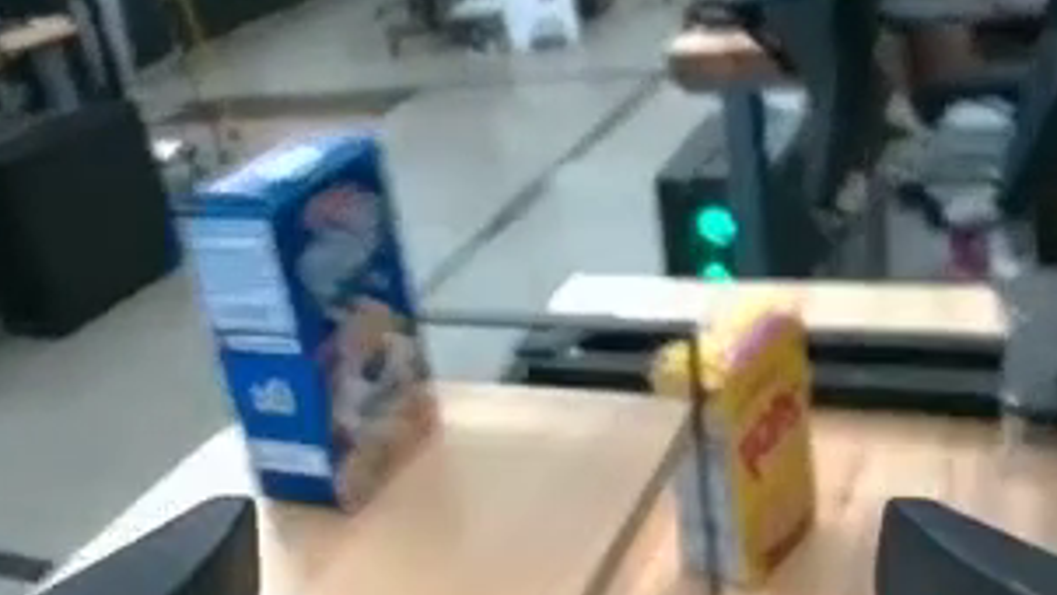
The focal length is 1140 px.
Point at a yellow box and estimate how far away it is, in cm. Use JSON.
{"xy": [757, 449], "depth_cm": 55.1}
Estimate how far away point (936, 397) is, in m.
0.678
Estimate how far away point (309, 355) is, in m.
0.391
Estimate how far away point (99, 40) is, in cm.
393.5
